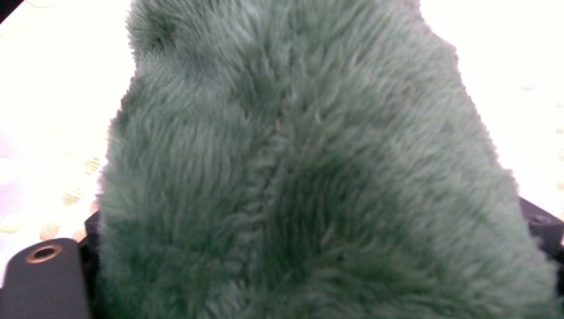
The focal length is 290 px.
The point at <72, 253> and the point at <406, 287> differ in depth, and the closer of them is the point at <406, 287>.
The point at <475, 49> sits 178 millimetres from the camera.
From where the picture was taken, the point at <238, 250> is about 54 millimetres away.
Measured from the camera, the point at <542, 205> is 138 millimetres away.
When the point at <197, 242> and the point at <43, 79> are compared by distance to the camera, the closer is the point at <197, 242>.
